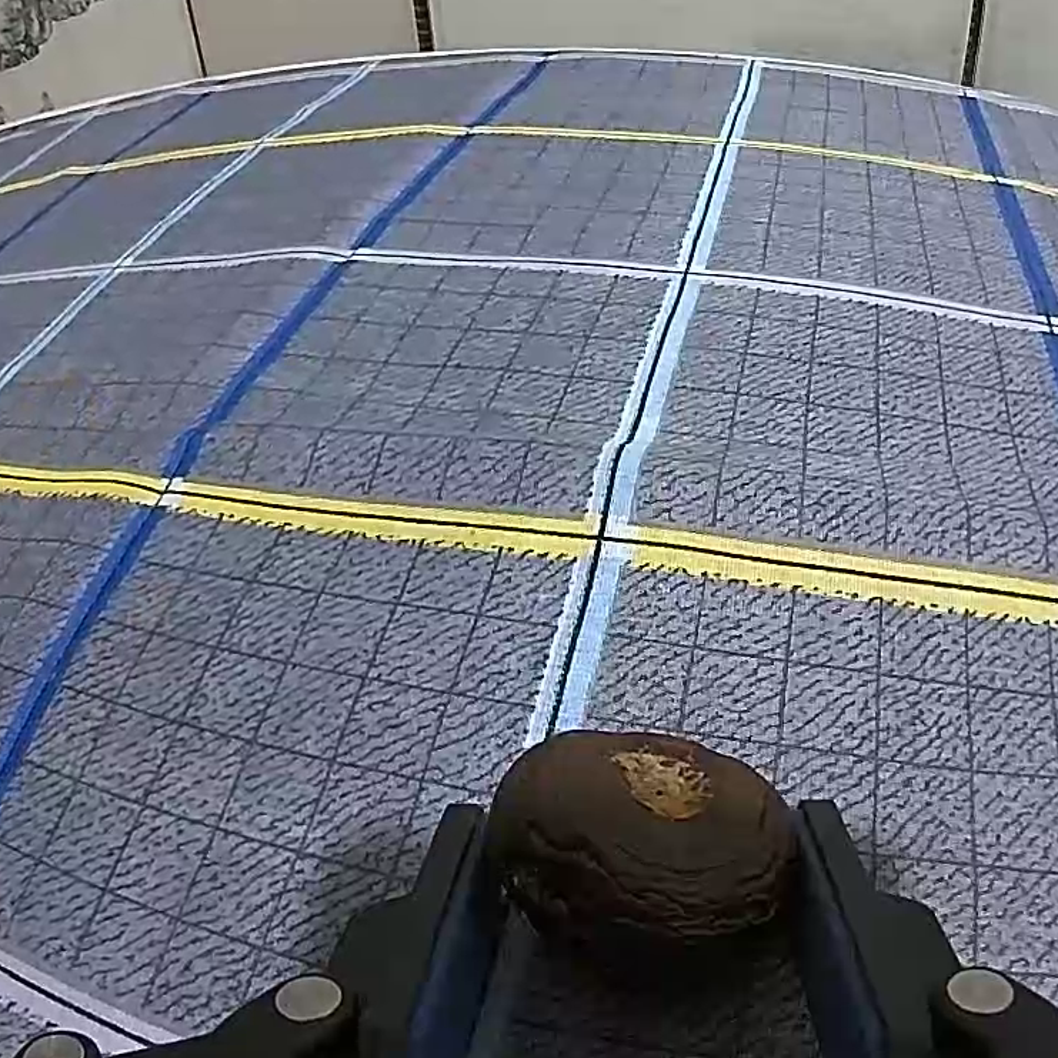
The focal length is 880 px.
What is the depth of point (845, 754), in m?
0.137
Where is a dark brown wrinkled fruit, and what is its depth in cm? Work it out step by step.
Pixel: (641, 848)
Edges: (487, 824), (787, 884)
Span in pixels = √((787 − 487)² + (884 − 824)²) = 306 px
True span ≈ 3.8 cm
Depth = focal length × true span / span in pixels = 880 × 3.8 / 306 = 10.9 cm
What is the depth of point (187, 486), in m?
0.184
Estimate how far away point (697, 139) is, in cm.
30.2
